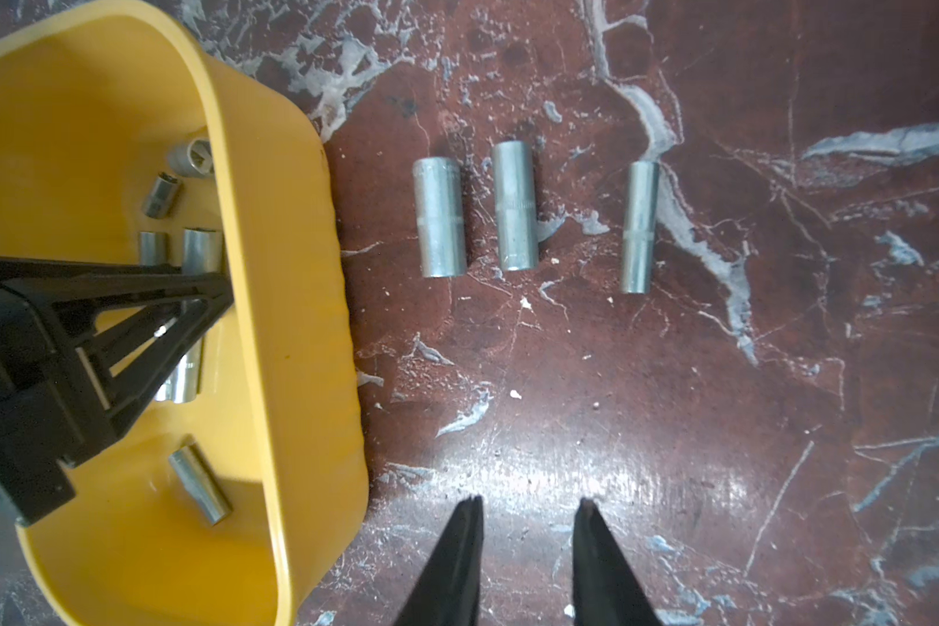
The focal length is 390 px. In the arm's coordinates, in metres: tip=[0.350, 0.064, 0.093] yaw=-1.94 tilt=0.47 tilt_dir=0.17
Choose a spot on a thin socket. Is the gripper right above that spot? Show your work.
Thin socket: pixel (515, 193)
Going straight down, the gripper lands at: (573, 406)
Offset right in the image ~ -0.021 m
Offset up in the image ~ 0.086 m
Image right, in the arm's axes = (cos(yaw), sin(yaw)) = (cos(-1.94), sin(-1.94)) = (-0.361, -0.933)
Image up, in the arm's axes = (-sin(yaw), cos(yaw)) = (0.933, -0.361)
Move = offset right * image right + offset up * image up = -0.021 * (-0.361, -0.933) + 0.086 * (0.933, -0.361) = (0.088, -0.011) m
New position = tip + move = (0.350, 0.064) + (0.088, -0.011) = (0.438, 0.053) m
Length of the move = sqrt(0.088**2 + (-0.011)**2) = 0.089 m
Lined up (within 0.02 m)? 0.089 >= 0.02, so no
